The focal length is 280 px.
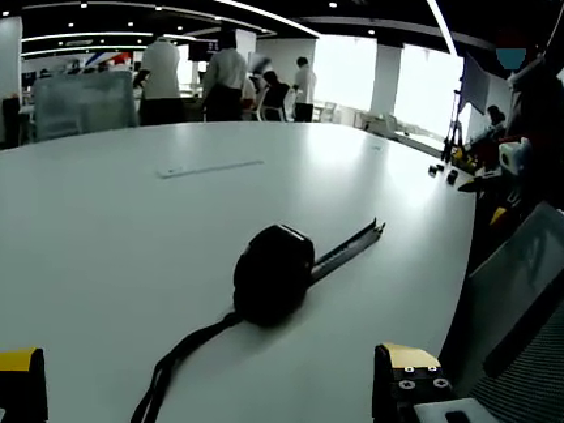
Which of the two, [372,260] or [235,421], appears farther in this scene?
[372,260]

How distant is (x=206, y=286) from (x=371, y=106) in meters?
6.485

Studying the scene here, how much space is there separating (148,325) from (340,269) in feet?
0.815

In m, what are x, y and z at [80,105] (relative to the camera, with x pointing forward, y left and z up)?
(0.881, 0.830, 0.471)

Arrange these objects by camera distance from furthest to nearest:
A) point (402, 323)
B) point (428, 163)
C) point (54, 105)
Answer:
1. point (428, 163)
2. point (54, 105)
3. point (402, 323)

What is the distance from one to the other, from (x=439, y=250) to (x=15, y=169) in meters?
1.011

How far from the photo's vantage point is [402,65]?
517.1 cm

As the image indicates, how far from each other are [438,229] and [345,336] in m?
0.423

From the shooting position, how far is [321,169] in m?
0.784

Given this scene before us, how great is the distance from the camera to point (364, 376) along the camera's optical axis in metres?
0.218

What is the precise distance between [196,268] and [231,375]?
147 mm

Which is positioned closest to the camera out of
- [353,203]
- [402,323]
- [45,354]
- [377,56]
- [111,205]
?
[45,354]

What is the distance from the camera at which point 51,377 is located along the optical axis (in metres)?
0.134

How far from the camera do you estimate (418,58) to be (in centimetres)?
487.5

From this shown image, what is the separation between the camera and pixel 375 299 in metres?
0.320

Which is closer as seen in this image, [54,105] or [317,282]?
[317,282]

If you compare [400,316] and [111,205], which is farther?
[111,205]

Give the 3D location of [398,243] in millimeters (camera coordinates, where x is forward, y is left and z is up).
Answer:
(462, -211, -55)

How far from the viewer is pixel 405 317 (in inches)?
11.74

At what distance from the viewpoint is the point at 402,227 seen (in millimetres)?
526

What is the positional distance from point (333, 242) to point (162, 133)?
0.778 m

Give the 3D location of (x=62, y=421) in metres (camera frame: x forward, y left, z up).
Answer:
(0.108, 0.149, -0.158)

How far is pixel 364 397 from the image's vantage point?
0.649ft
